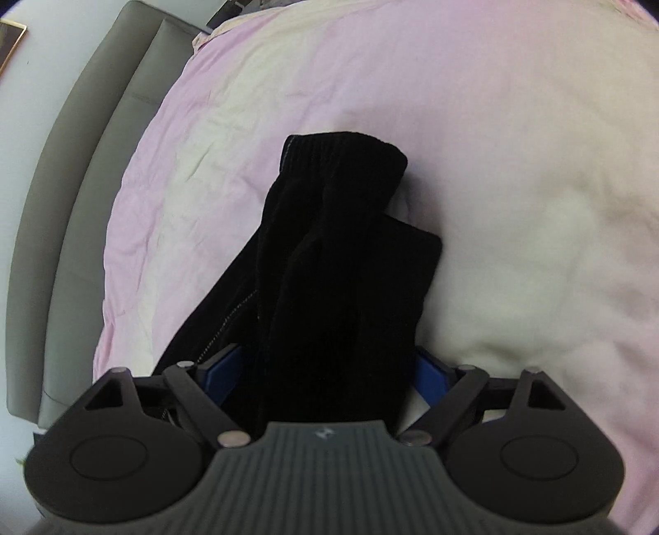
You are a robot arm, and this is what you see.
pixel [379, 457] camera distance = 5.0 cm.
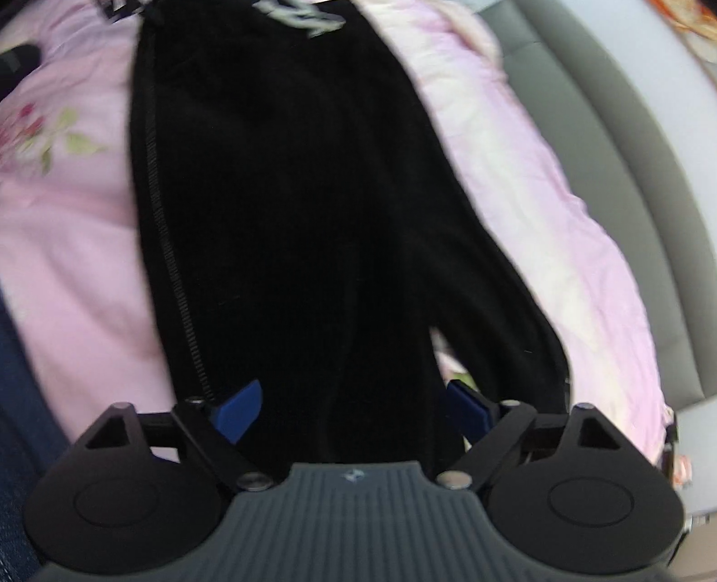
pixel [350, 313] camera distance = 22.1 cm.
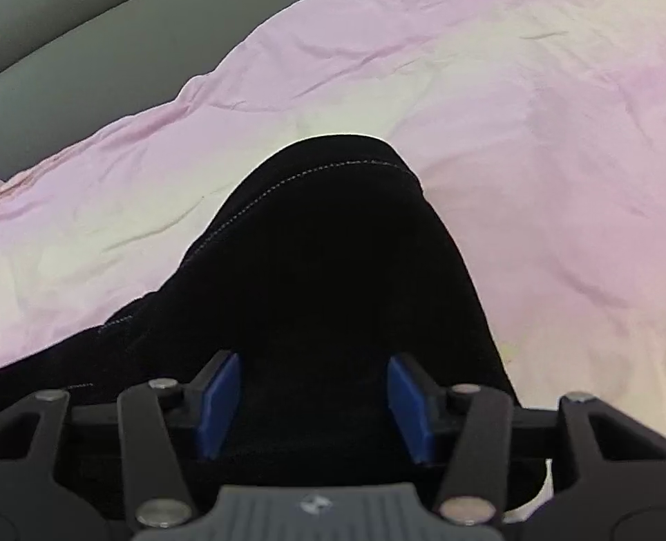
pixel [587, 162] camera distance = 32.1 cm.
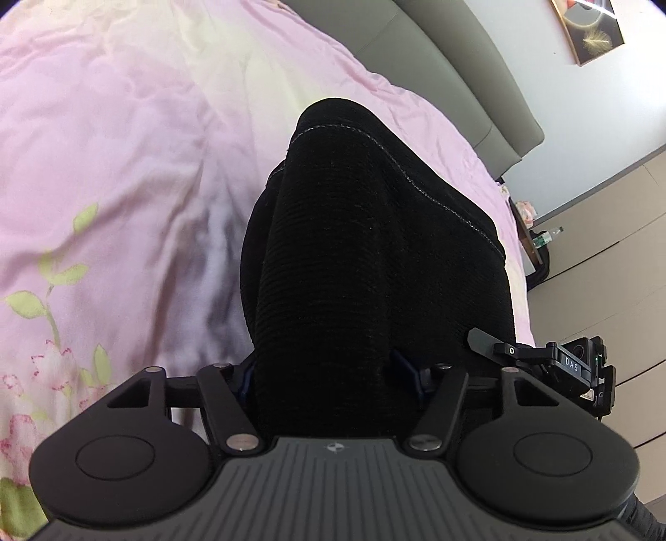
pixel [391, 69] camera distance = 87.4 cm.
